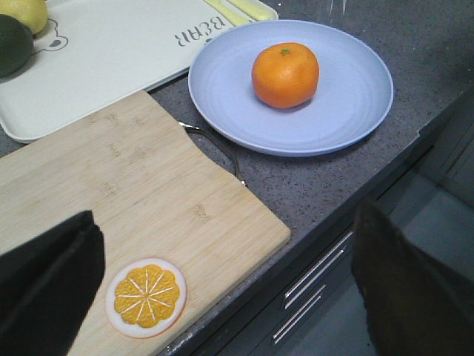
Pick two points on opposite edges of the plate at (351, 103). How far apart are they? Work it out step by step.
True size ≈ 21.8 cm
Edges: (189, 88), (392, 88)
Size in the image = 392 − 189 = 203 px
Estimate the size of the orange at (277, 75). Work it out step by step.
True size ≈ 7.0 cm
Edges: (252, 75), (318, 75)
Size in the image = 318 − 252 = 66 px
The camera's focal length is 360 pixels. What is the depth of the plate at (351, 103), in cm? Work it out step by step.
Distance from the camera = focal length × true size / size in the image = 360 × 21.8 / 203 = 38.7 cm
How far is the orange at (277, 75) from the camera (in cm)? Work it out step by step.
Distance from the camera = focal length × true size / size in the image = 360 × 7.0 / 66 = 38.2 cm
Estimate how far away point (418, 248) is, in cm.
8.1
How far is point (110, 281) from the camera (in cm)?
27.7
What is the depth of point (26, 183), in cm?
33.5
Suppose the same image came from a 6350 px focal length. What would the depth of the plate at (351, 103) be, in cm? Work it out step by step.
Distance from the camera = focal length × true size / size in the image = 6350 × 21.8 / 203 = 681.9 cm
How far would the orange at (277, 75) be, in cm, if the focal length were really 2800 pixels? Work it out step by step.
Distance from the camera = focal length × true size / size in the image = 2800 × 7.0 / 66 = 297.0 cm
